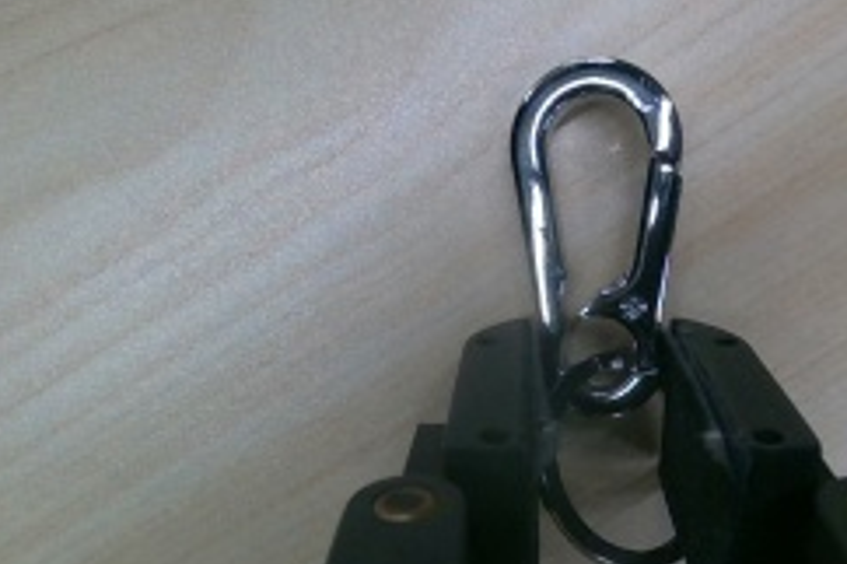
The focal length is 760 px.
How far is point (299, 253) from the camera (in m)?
0.105
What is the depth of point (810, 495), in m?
0.073
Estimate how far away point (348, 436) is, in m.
0.108
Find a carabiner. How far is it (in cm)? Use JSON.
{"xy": [596, 78], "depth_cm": 10.4}
